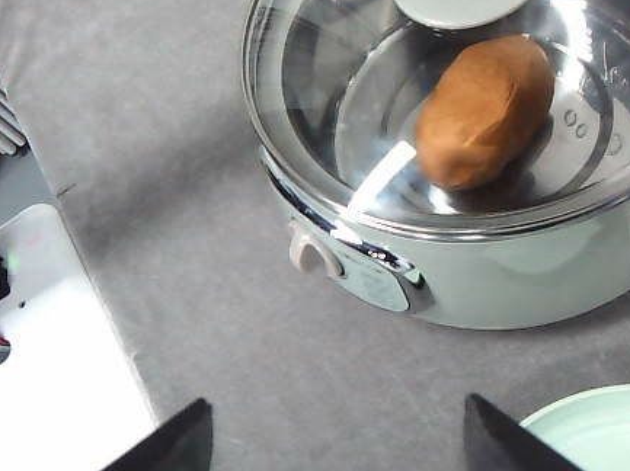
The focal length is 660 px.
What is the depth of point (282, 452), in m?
0.395
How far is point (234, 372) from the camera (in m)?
0.425
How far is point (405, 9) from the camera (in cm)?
28.8
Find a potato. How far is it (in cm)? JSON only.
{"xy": [486, 109], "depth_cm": 33.2}
